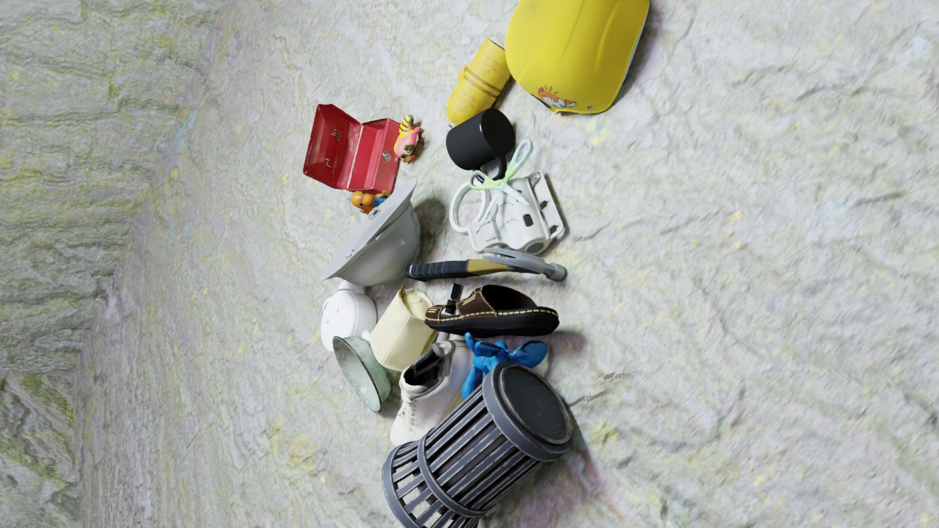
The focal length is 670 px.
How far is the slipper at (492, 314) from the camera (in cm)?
98.9
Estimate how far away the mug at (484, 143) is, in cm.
111.7
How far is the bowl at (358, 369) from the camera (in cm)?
121.0
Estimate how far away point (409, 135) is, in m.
1.302
